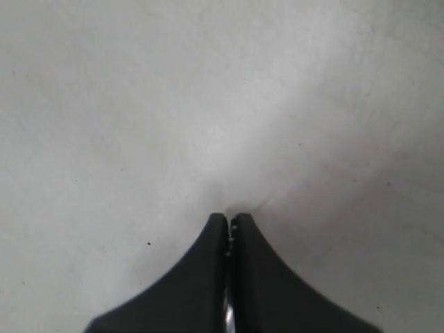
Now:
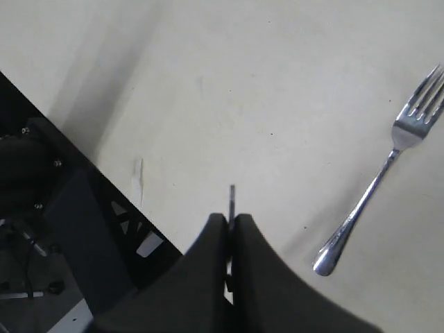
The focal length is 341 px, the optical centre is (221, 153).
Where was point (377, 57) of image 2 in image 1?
[129, 160]
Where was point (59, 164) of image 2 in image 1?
out of view
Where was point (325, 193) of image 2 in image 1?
out of view
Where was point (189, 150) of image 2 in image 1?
out of view
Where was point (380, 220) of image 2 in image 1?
out of view
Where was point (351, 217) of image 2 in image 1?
out of view
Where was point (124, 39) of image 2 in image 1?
out of view
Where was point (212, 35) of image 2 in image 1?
out of view
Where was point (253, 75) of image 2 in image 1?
out of view
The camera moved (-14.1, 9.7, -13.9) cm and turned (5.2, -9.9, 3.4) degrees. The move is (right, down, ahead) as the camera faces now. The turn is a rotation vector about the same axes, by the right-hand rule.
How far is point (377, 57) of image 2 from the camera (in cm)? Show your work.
In image 1: (129, 160)
Lens distortion: small
With the camera's turn undone = (129, 160) rotated by (-5.2, 9.9, -3.4) degrees = (191, 194)
Parallax in x = 191 − 377 = -186 px
Pixels from centre = 191 − 221 = -30 px
Depth = (focal length × move right − pixels from centre × move ahead) ÷ parallax = (341 × (-14.1) − (-30) × (-13.9)) ÷ (-186) = (-4808.1 − 417) ÷ (-186) = -5225.1 ÷ (-186) = 28.1 cm
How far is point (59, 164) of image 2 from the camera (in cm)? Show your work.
In image 1: out of view, so can't triangulate
Depth ≈ 45.8 cm
